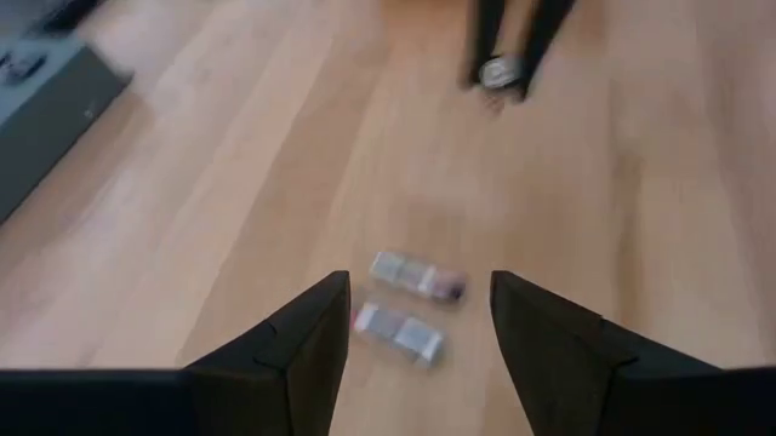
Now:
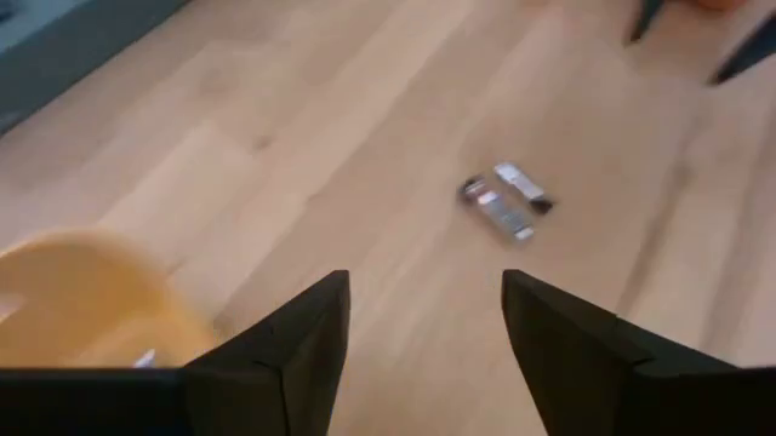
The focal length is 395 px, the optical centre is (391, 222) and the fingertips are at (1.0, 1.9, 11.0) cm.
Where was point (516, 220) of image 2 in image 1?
[416, 334]
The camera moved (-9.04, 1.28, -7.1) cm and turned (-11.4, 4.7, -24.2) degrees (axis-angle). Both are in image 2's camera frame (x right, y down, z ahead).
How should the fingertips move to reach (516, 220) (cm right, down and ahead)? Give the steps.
In image 1: (416, 334)
Lens distortion: small
With the camera's turn undone = (416, 334) rotated by (11.4, -4.7, 24.2) degrees = (354, 249)
Disparity in x = 354 - 516 = -162 px
Pixels from centre = 354 - 391 = -37 px
Depth = (focal length * move right - pixels from centre * move ahead) / disparity = (395 * (-9.04) - (-37) * (-7.1)) / (-162) = (-3570.8 - 262.7) / (-162) = -3833.5 / (-162) = 23.7 cm
Right of the camera = (x - centre x) * depth / focal length = (516 - 391) * 23.7 / 395 = 7.5 cm
Down from the camera = (y - centre y) * depth / focal length = (220 - 222) * 23.7 / 395 = -0.1 cm
Offset = (right, down, depth) - fingertips = (7.5, -0.1, 23.7) - (1.0, 1.9, 11.0) = (6.5, -2.0, 12.7) cm
Between the fingers? no
